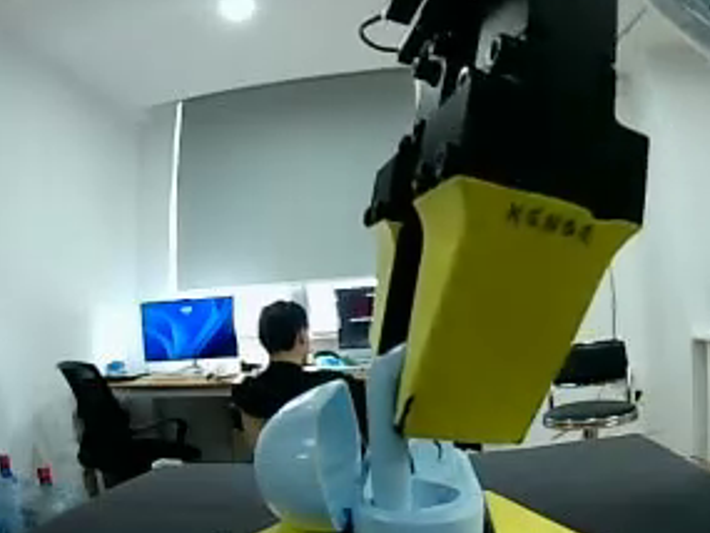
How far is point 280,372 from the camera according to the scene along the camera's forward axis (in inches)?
65.79

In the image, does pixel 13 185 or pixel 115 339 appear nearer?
pixel 13 185

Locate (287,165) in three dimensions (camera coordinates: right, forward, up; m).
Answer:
(-0.412, 3.127, 0.610)

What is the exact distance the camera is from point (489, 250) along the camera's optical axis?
6.0 cm

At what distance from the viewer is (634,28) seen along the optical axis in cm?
244.2

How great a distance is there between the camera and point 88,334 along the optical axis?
2.630m

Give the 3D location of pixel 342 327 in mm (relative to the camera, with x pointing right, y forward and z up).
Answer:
(-65, 2687, -312)

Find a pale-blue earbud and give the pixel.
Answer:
[384,414]

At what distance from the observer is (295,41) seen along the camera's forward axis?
269.1 cm

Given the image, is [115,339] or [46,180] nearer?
[46,180]

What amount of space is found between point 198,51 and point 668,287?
289.4 cm

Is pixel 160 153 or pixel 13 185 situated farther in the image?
pixel 160 153

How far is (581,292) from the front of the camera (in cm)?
6.2

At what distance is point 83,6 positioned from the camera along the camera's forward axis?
2.034 meters

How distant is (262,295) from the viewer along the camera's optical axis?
303.9 cm

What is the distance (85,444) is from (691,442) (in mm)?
3001

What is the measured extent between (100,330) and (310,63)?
196.1 cm

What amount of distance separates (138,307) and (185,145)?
3.539ft
